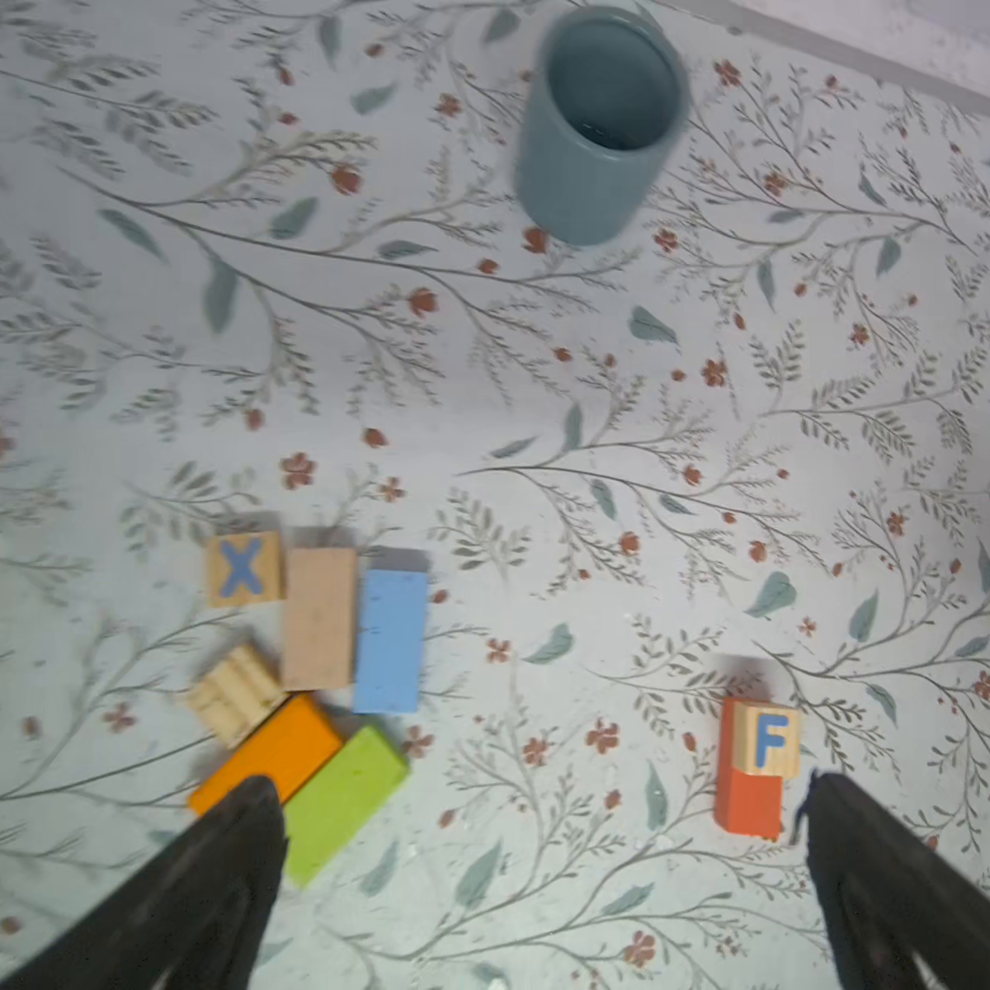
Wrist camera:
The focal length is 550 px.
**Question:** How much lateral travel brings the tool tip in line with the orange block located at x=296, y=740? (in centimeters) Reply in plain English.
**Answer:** 11.0 cm to the left or so.

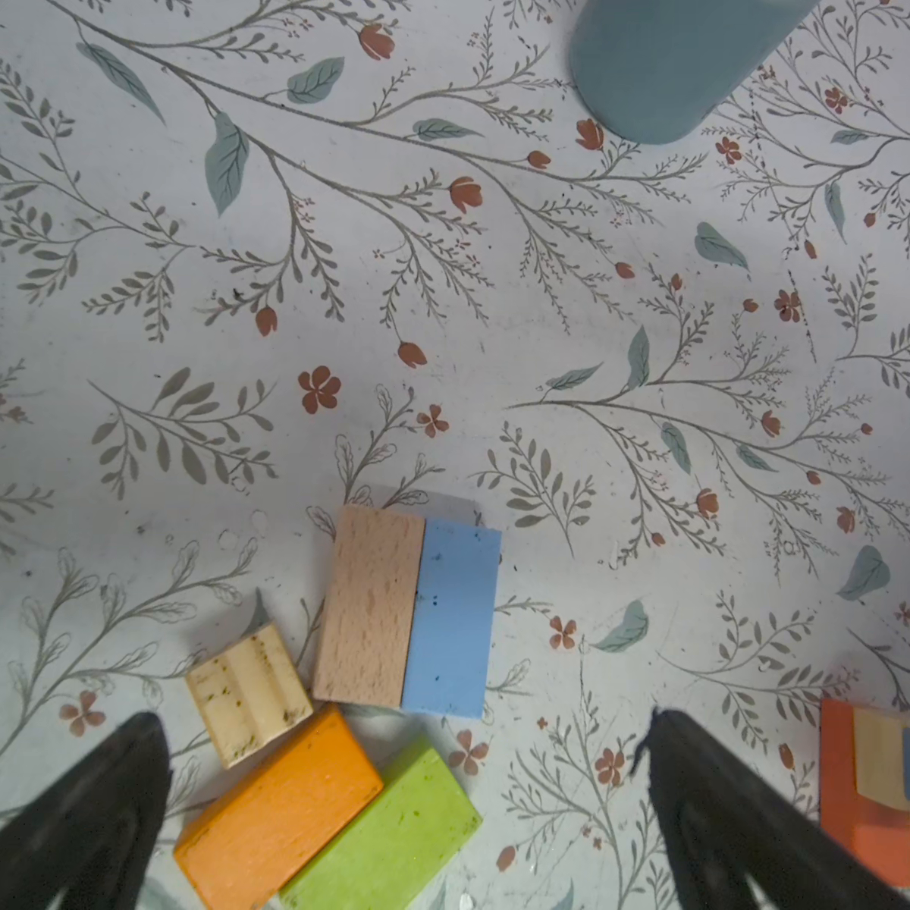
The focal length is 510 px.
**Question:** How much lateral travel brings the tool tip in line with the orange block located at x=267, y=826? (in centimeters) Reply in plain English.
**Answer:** 4.3 cm to the left or so.

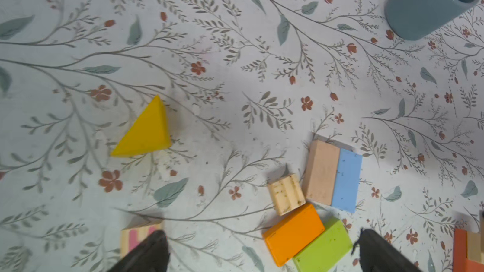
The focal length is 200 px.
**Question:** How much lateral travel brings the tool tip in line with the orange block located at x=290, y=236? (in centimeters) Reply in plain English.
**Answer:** 2.4 cm to the right or so.

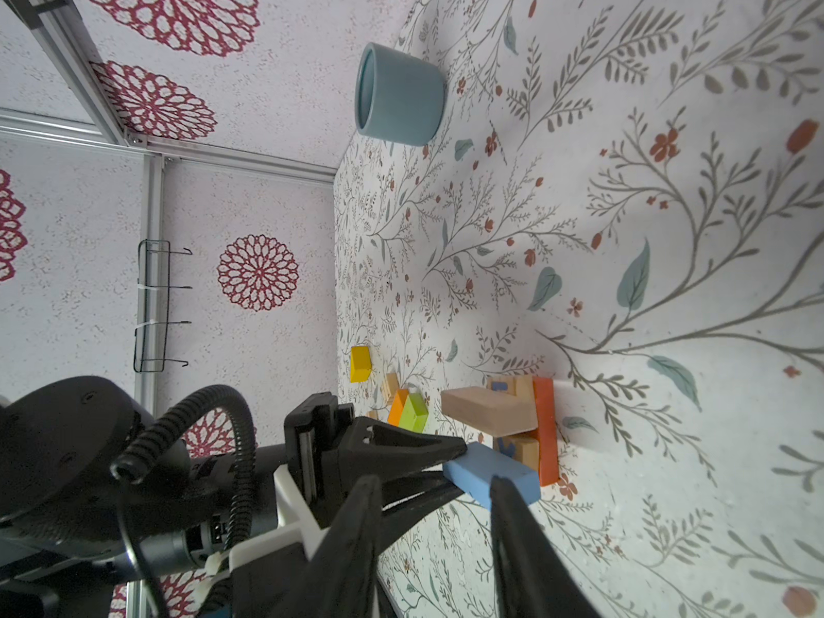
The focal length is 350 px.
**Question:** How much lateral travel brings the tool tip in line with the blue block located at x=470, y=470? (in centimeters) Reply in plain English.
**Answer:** 2.2 cm to the right or so.

